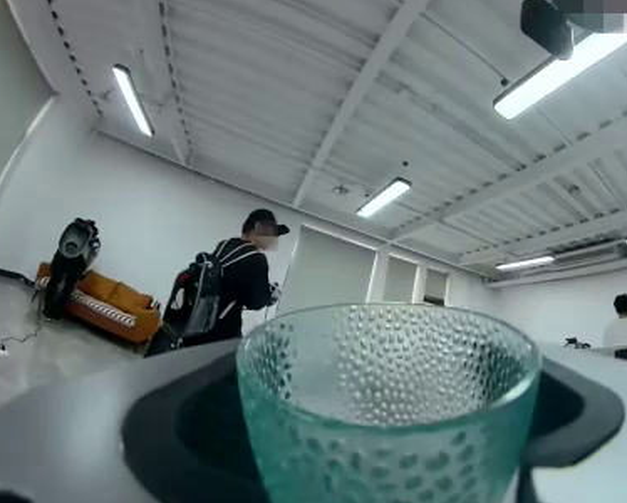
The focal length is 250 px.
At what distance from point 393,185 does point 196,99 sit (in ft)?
7.87

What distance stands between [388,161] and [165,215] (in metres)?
3.36

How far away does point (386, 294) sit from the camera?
4.61 m

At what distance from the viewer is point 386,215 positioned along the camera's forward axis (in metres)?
3.98

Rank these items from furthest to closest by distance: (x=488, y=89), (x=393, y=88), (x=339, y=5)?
(x=393, y=88), (x=488, y=89), (x=339, y=5)

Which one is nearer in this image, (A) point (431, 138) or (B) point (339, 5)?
(B) point (339, 5)

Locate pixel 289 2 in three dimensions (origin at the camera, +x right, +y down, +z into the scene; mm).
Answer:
(-278, -1637, 1283)

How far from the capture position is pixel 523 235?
3.14 meters

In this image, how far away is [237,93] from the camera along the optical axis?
90.96 inches

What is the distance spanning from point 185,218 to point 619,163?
557.8 centimetres

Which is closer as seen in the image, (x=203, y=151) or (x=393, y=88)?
(x=393, y=88)

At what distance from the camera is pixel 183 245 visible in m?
3.85

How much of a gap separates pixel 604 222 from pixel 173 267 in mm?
6174

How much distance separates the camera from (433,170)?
250.2 cm

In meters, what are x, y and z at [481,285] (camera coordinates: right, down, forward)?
(3.743, 0.886, 4.921)

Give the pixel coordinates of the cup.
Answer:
(386, 466)

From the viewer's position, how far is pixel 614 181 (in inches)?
56.22

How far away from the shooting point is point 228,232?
4.06 meters
